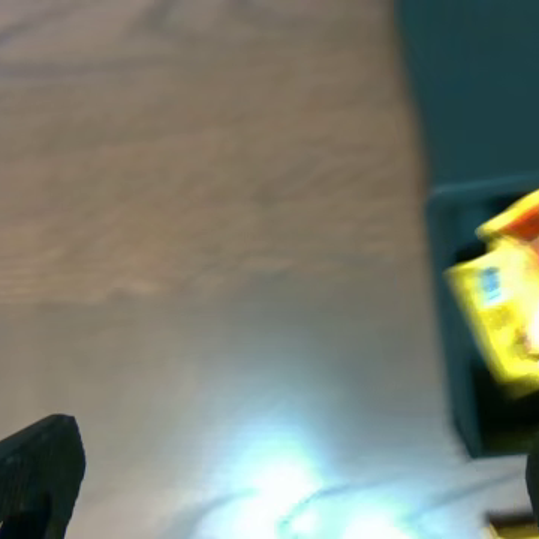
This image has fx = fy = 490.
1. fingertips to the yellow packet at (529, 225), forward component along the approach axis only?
0.25 metres
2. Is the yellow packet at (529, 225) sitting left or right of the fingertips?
Right
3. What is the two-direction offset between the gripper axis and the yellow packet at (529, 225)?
Right by 0.16 metres; down by 0.05 metres
